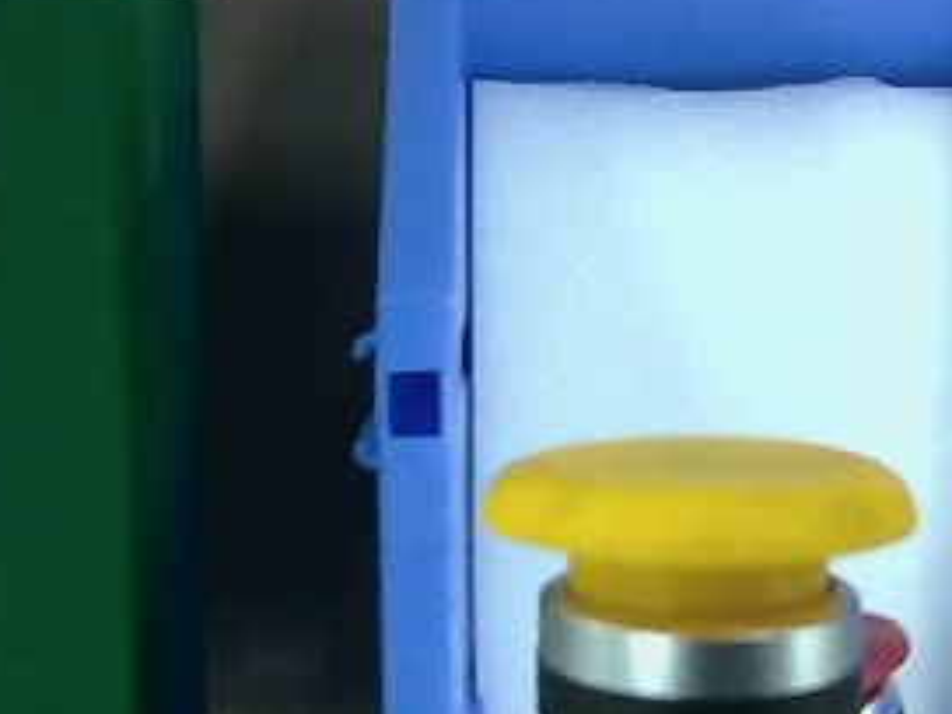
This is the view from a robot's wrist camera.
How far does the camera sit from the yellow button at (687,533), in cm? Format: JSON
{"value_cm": 14.6}
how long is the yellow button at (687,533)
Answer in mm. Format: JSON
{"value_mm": 38}
